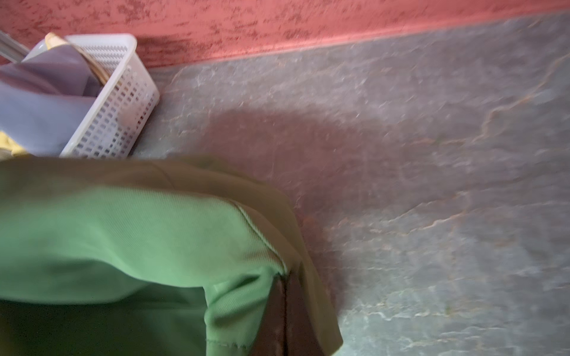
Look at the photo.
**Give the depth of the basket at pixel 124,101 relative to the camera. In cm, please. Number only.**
35

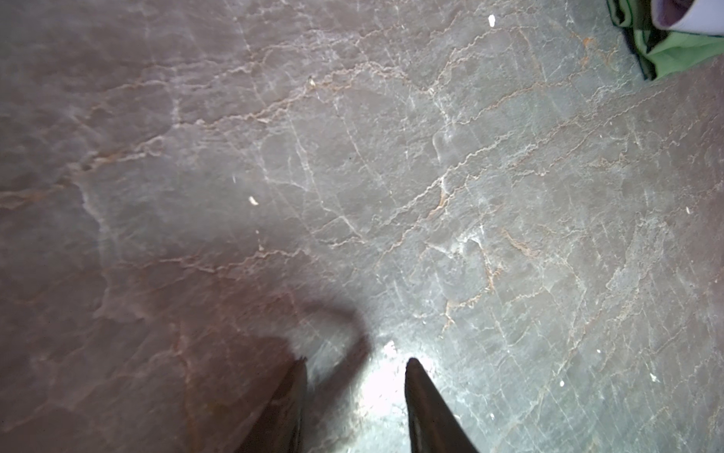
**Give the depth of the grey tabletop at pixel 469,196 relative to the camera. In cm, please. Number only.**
14

